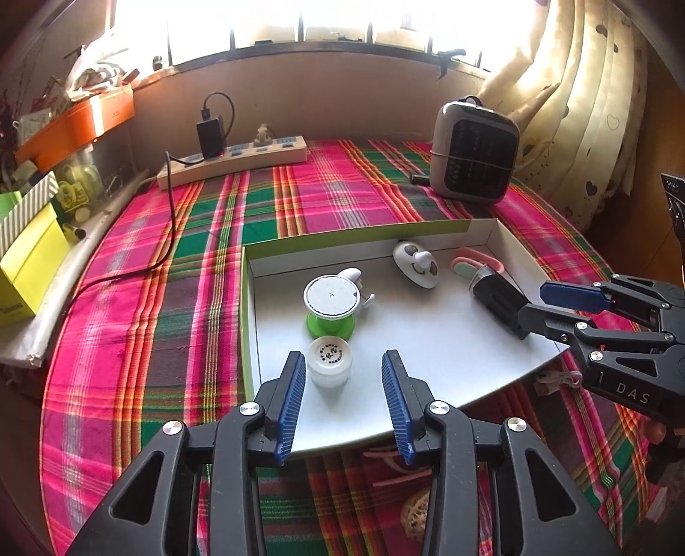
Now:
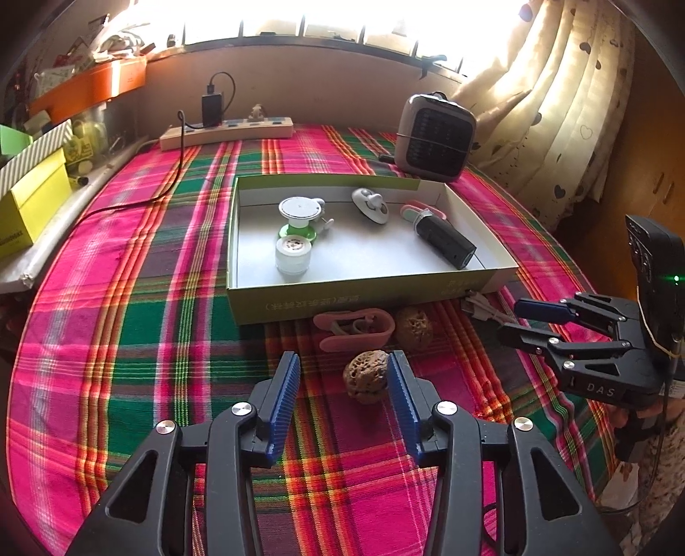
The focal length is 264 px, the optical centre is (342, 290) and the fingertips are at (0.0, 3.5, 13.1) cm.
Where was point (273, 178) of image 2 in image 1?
[292, 240]
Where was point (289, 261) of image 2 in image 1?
[326, 379]
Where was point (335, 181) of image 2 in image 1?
[370, 236]
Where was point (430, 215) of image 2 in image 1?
[489, 273]
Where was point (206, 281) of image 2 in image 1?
[226, 397]
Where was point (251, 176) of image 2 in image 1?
[264, 240]
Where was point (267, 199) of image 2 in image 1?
[287, 264]
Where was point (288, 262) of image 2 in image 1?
[325, 380]
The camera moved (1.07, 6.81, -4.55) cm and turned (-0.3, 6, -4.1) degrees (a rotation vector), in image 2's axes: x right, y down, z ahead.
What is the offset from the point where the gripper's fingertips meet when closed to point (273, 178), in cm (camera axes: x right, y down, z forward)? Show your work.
In image 1: (292, 240)
Lens distortion: too large to triangulate
Depth by eye ≈ 23.3 cm
Right of the camera ≈ -6.7 cm
Down from the camera ≈ -10.9 cm
From the fingertips = (right, down, depth) − fingertips = (-6.7, -10.9, 23.3) − (0.0, 3.5, 13.1) = (-6.7, -14.4, 10.2) cm
If I closed now, would that point be between the fingertips? no
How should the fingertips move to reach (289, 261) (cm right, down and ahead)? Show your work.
In image 1: (326, 379)
Lens distortion: small
Corrected for the turn = (326, 379) rotated by (0.3, -6, 4.1) degrees = (292, 376)
Parallax in y = 376 − 261 = 115 px
Pixels from centre = 376 − 290 = 86 px
Depth = (focal length × move down − pixels from centre × move ahead) / parallax = (264 × 6.81 − 86 × (-4.55)) / 115 = (1797.84 − (-391.3)) / 115 = 2189.14 / 115 = 19.0 cm
Right of the camera = (x − centre x) × depth / focal length = (289 − 342) × 19.0 / 264 = -3.8 cm
Down from the camera = (y − centre y) × depth / focal length = (261 − 290) × 19.0 / 264 = -2.1 cm
From the fingertips = (right, down, depth) − fingertips = (-3.8, -2.1, 19.0) − (0.0, 3.5, 13.1) = (-3.8, -5.6, 5.9) cm
If I closed now, would that point be between the fingertips? no
